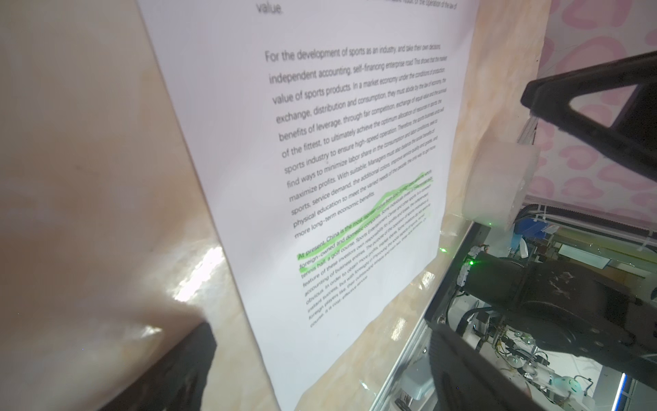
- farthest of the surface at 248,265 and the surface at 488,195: the surface at 488,195
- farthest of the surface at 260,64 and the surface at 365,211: the surface at 365,211
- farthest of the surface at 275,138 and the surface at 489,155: the surface at 489,155
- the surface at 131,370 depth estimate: 0.080m
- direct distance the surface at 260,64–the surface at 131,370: 0.108m
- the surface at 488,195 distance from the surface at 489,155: 0.043m
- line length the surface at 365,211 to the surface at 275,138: 0.078m
